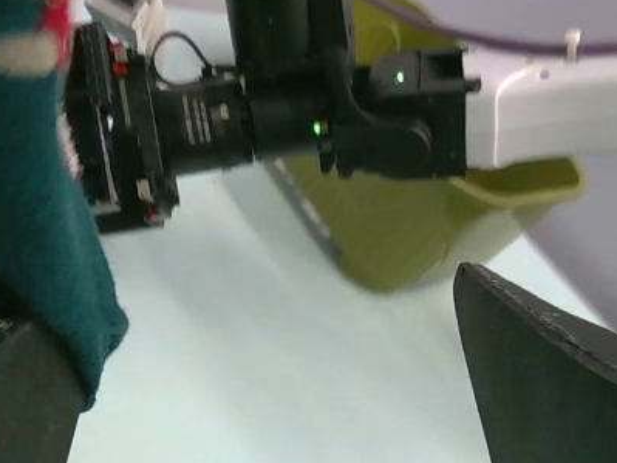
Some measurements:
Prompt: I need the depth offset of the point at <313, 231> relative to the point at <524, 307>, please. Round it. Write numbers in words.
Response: fifty-three centimetres

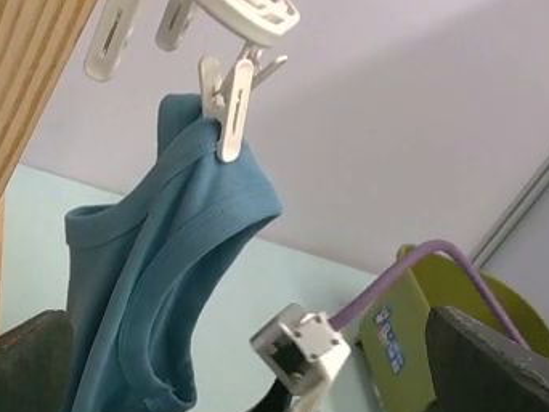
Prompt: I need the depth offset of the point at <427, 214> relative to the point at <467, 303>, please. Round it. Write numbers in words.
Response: sixteen centimetres

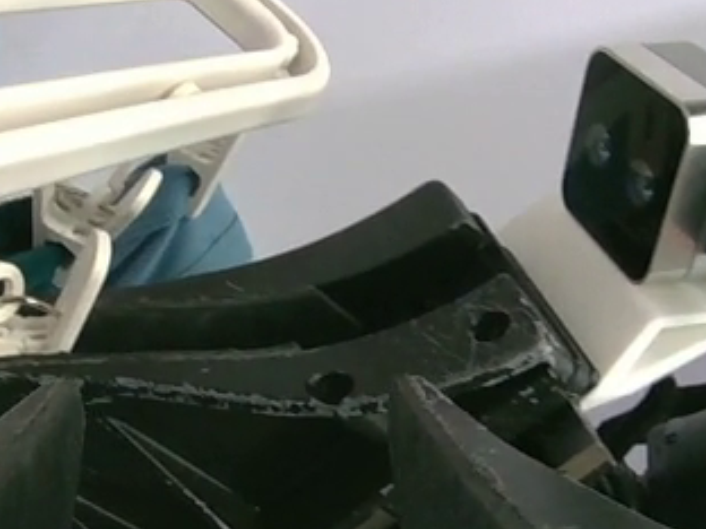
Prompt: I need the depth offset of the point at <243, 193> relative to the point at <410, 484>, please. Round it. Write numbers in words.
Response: seventy centimetres

